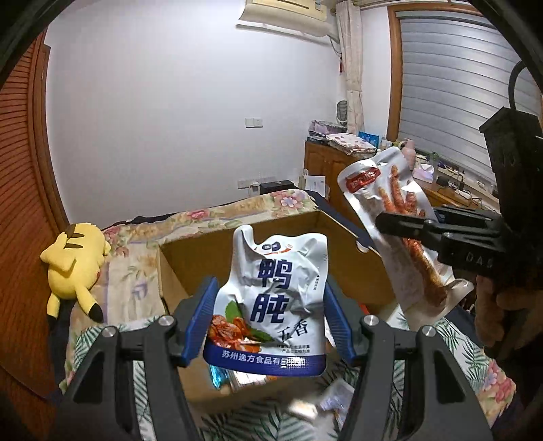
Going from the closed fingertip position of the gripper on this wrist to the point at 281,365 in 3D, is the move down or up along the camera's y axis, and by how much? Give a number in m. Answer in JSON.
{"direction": "down", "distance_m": 0.037}

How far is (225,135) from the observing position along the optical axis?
5.647ft

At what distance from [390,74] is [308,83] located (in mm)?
857

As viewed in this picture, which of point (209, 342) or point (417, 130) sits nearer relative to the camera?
point (209, 342)

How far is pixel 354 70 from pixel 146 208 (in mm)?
2379

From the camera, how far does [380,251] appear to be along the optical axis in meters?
0.17

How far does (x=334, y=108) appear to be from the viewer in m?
2.04

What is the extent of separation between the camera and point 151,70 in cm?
110.7

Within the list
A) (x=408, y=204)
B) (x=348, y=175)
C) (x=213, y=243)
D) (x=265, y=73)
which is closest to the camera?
(x=408, y=204)

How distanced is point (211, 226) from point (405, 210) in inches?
39.00

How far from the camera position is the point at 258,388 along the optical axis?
14.2cm

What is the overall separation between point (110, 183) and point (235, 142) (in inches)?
47.42

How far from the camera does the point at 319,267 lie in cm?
11.3

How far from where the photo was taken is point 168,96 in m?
1.30

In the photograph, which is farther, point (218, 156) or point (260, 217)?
point (218, 156)

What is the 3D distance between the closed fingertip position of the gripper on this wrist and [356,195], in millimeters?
122

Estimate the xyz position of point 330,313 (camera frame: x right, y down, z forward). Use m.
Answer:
(0.030, 0.044, 0.095)

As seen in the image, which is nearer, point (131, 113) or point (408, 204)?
point (408, 204)

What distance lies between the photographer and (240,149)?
185.3cm

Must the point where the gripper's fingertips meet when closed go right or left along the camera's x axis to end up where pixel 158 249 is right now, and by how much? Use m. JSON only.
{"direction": "left", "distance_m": 0.164}

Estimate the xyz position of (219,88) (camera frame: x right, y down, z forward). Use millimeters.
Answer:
(-428, -1162, 1464)

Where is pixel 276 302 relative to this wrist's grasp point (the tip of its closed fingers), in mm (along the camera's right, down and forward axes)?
(4, 5, -27)

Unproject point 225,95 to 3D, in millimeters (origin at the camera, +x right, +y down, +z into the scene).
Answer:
(-381, -1122, 1520)

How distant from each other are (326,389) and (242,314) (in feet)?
0.77

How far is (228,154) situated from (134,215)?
1048 mm

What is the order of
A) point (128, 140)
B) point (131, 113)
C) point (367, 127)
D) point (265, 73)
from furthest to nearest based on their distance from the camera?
point (367, 127) > point (265, 73) > point (128, 140) > point (131, 113)

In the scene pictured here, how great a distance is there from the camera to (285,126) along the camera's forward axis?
1932 millimetres
